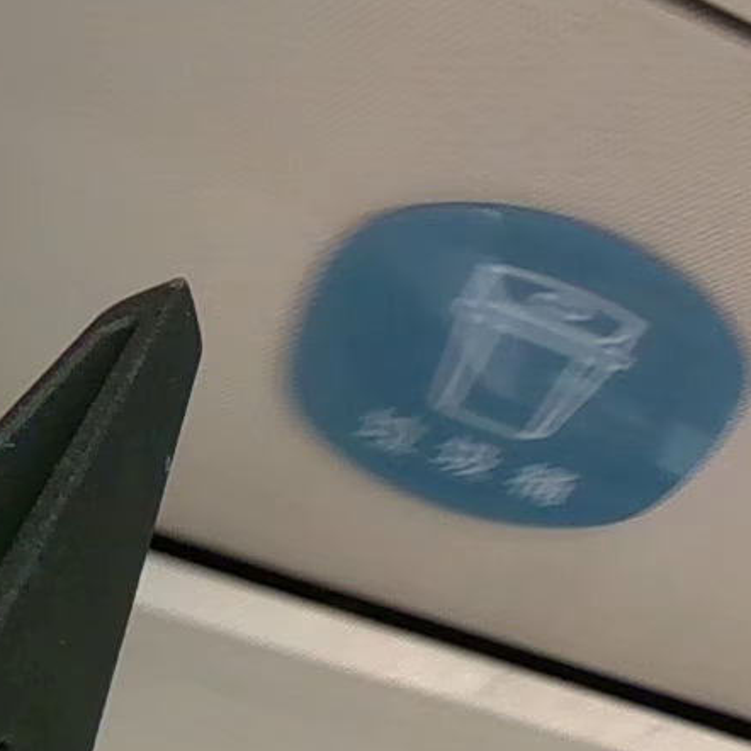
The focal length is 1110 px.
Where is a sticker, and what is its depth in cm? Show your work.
Position in the image: (515, 359)
Endpoints: (304, 308), (731, 424)
Size in pixels = √((731 − 304)² + (424 − 308)²) = 442 px
Physical size ≈ 9.2 cm
Depth = focal length × physical size / size in pixels = 1110 × 9.2 / 442 = 23.1 cm
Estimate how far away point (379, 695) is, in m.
0.286
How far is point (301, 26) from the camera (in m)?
0.177
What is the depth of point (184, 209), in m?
0.200
